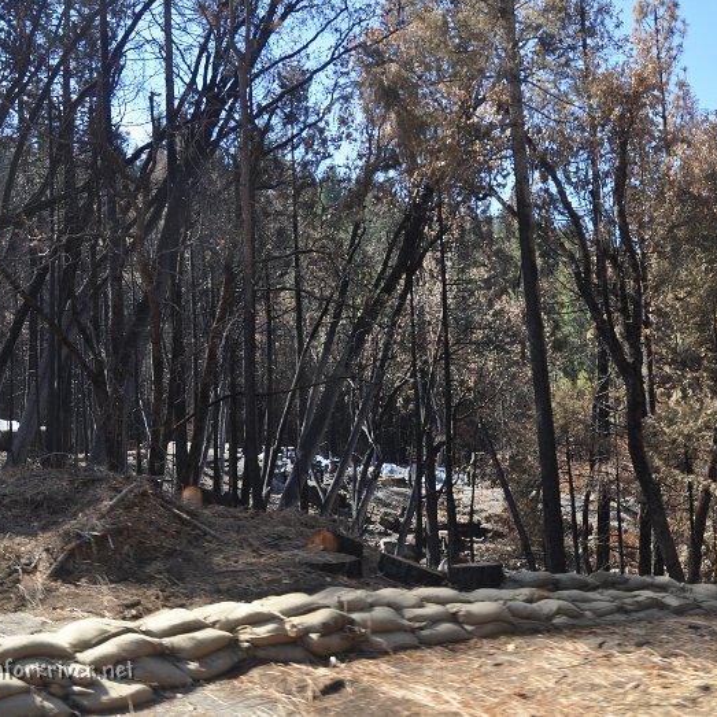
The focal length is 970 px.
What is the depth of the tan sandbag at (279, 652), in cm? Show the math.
Opposite edges: (252, 653), (310, 653)
Actual span ≈ 34.8 cm
Span in pixels = 310 − 252 = 58 px
Distance from the camera = focal length × actual span / span in pixels = 970 × 34.8 / 58 = 582.0 cm
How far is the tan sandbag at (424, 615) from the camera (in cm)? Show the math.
Opposite edges: (404, 618), (449, 611)
Actual span ≈ 30.5 cm
Span in pixels = √((449 − 404)² + (618 − 611)²) = 46 px
Distance from the camera = focal length × actual span / span in pixels = 970 × 30.5 / 46 = 643.2 cm
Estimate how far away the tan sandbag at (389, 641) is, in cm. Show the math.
Opposite edges: (360, 644), (418, 640)
Actual span ≈ 36.8 cm
Span in pixels = √((418 − 360)² + (644 − 640)²) = 58 px
Distance from the camera = focal length × actual span / span in pixels = 970 × 36.8 / 58 = 615.4 cm
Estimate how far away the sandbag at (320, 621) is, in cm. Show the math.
Opposite edges: (291, 632), (348, 616)
Actual span ≈ 36.2 cm
Span in pixels = √((348 − 291)² + (632 − 616)²) = 59 px
Distance from the camera = focal length × actual span / span in pixels = 970 × 36.2 / 59 = 595.2 cm
